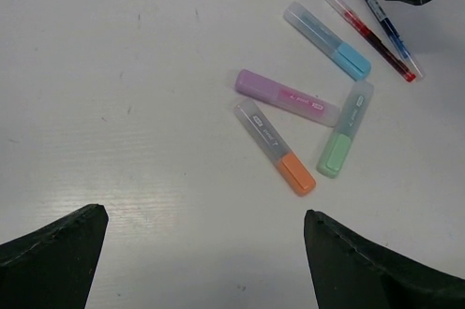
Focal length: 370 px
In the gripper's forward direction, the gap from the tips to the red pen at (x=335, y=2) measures 35.0 centimetres.
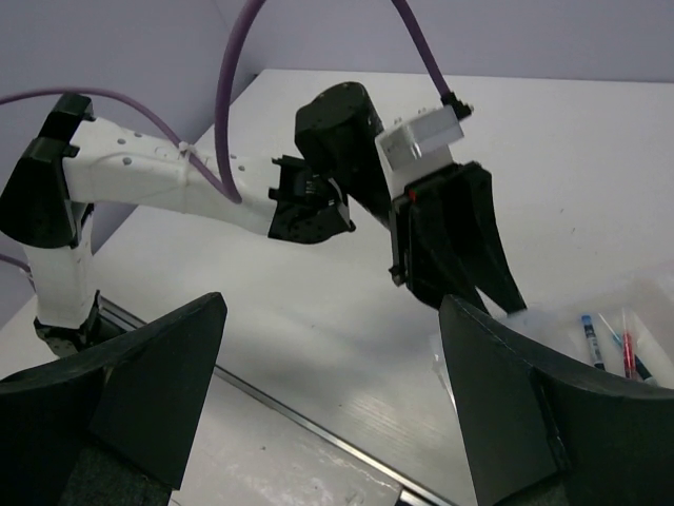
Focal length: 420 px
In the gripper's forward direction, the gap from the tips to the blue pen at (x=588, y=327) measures 15.4 centimetres.
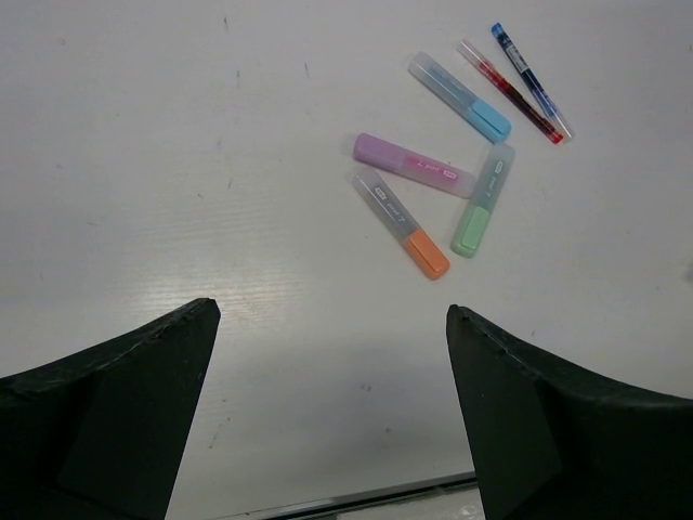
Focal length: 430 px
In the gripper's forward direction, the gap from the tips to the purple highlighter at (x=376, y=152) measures 23.7 centimetres.
